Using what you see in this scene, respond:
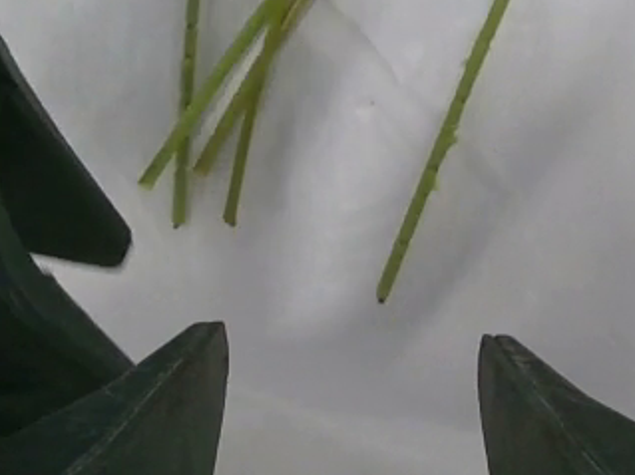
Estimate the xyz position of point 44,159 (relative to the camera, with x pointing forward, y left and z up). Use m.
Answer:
(0.226, 0.077, 0.022)

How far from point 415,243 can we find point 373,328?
0.037 m

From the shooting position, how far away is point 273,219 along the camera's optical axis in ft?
0.983

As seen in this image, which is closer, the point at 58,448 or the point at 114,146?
the point at 58,448

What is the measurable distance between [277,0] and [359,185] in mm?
74

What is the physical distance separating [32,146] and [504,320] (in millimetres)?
171

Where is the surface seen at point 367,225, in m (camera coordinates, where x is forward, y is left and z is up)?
(0.292, -0.019, 0.004)

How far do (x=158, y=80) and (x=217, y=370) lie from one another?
0.612 ft

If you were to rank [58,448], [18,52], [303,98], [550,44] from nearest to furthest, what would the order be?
[58,448] < [550,44] < [303,98] < [18,52]

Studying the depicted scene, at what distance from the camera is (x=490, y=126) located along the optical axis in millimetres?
278

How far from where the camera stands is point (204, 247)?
30.7cm

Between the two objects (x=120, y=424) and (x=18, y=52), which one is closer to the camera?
(x=120, y=424)

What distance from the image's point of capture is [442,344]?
0.953ft

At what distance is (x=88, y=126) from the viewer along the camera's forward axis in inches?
12.22

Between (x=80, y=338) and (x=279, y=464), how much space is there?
15.7cm

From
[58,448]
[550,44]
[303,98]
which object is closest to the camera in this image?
[58,448]

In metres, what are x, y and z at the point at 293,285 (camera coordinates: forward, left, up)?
(0.301, 0.009, -0.018)

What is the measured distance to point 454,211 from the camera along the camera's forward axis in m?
0.284

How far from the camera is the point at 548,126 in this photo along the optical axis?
0.274 m

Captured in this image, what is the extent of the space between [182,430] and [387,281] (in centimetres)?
18.3

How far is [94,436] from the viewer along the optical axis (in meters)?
0.091

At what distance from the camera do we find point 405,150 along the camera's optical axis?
0.939 ft

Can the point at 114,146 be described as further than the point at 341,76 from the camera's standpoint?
Yes
